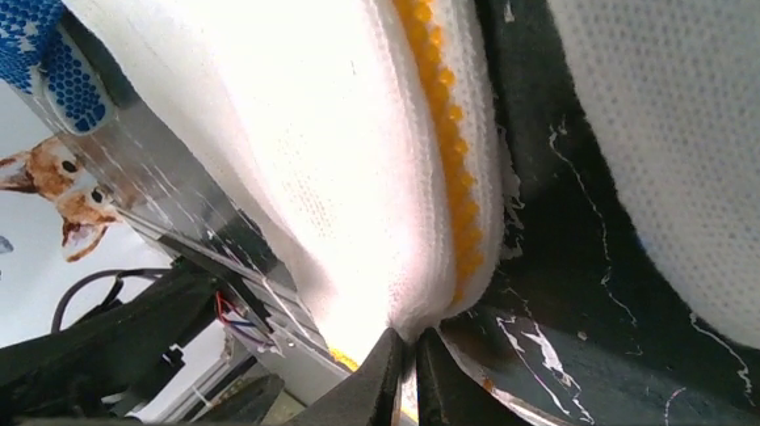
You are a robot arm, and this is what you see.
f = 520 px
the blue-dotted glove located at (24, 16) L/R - left
